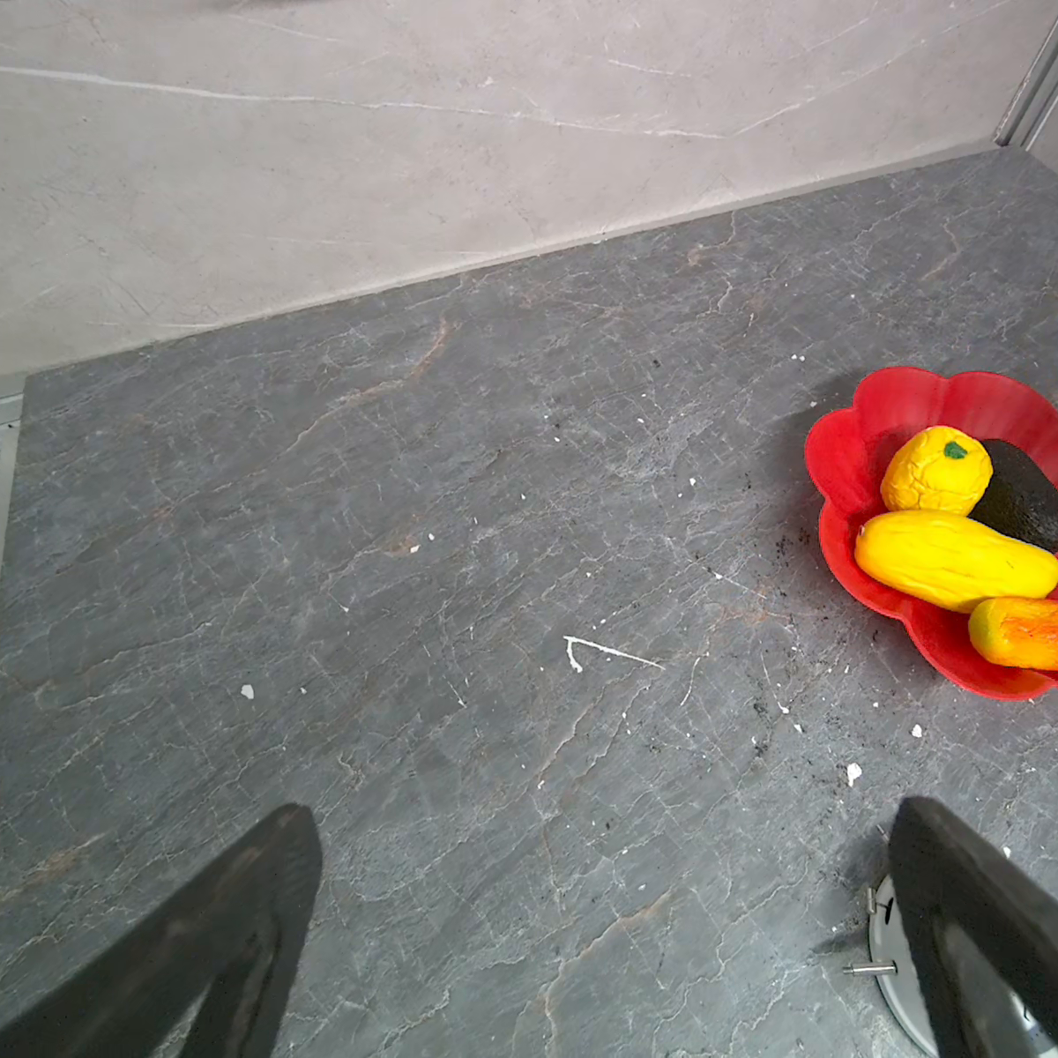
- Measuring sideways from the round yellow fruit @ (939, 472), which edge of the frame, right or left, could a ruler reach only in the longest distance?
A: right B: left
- B
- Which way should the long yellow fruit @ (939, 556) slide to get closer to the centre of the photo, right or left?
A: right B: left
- B
